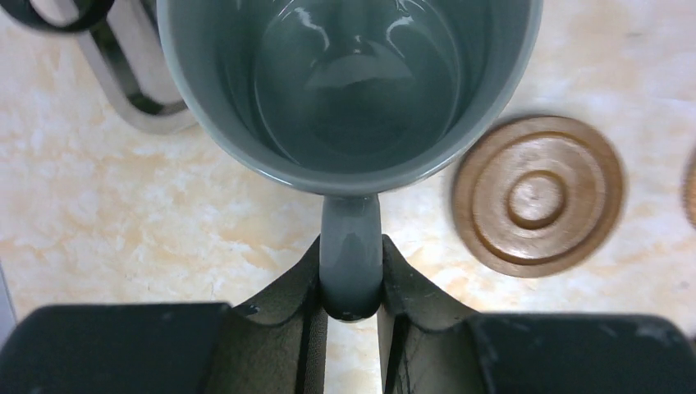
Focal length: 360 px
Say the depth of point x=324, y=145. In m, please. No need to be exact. It's roughly 0.14 meters from the lens.
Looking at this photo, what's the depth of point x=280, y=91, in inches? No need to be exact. About 5 inches.
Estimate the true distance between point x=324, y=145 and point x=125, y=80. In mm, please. Around 180 millimeters, point to point.
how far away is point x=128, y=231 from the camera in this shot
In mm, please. Its depth is about 266 millimeters.
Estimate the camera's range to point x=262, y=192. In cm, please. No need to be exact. Somewhere near 25 centimeters.
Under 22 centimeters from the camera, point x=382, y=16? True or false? True
